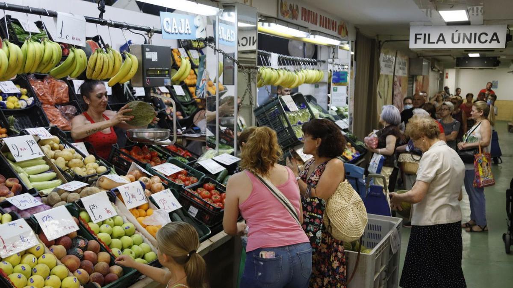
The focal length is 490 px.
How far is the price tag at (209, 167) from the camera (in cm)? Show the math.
Edges: (197, 162), (225, 168)
True size ≈ 23.6 cm
Size in the image = sqrt((225 - 197)^2 + (168 - 162)^2) = 29 px
Depth = focal length * true size / size in the image = 490 * 23.6 / 29 = 398.8 cm
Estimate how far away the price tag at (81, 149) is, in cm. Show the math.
Edges: (73, 142), (88, 154)
True size ≈ 14.7 cm
Size in the image = sqrt((88 - 73)^2 + (154 - 142)^2) = 19 px
Depth = focal length * true size / size in the image = 490 * 14.7 / 19 = 379.1 cm
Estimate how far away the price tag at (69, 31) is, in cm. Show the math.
Edges: (71, 13), (71, 44)
True size ≈ 21.1 cm
Size in the image = 44 - 13 = 31 px
Depth = focal length * true size / size in the image = 490 * 21.1 / 31 = 333.5 cm
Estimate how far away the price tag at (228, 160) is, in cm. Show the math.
Edges: (212, 158), (240, 159)
True size ≈ 24.6 cm
Size in the image = sqrt((240 - 212)^2 + (159 - 158)^2) = 28 px
Depth = focal length * true size / size in the image = 490 * 24.6 / 28 = 430.5 cm
